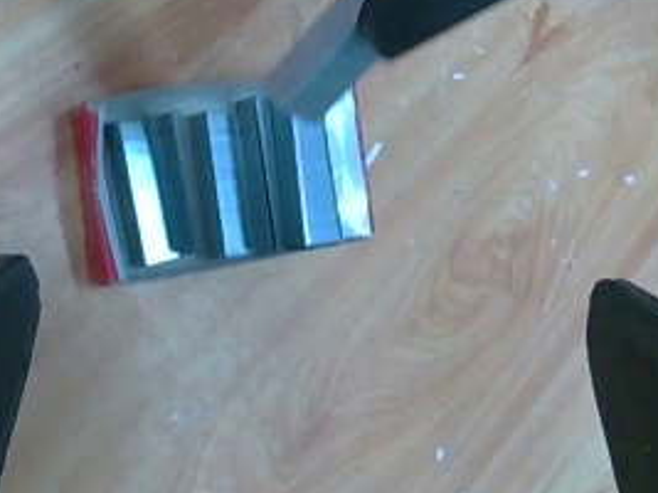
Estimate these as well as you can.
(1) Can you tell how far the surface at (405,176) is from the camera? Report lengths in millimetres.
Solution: 249 millimetres
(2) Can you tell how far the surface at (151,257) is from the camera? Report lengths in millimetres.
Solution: 203 millimetres
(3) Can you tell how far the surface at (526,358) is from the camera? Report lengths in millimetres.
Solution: 272 millimetres
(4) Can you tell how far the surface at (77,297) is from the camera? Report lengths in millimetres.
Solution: 199 millimetres
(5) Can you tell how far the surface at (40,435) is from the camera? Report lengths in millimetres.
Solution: 194 millimetres
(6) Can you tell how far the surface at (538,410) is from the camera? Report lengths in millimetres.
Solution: 274 millimetres
